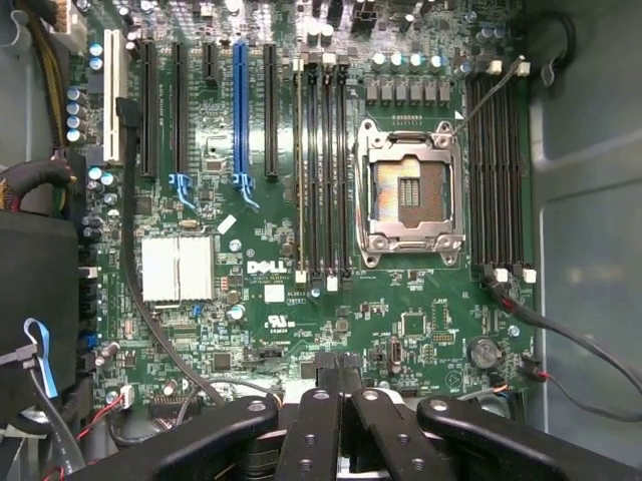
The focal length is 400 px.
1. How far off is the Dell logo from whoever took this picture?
About 11 inches from the camera.
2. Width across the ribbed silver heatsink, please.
roughly 2 inches
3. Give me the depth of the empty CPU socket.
I'd say 11 inches.
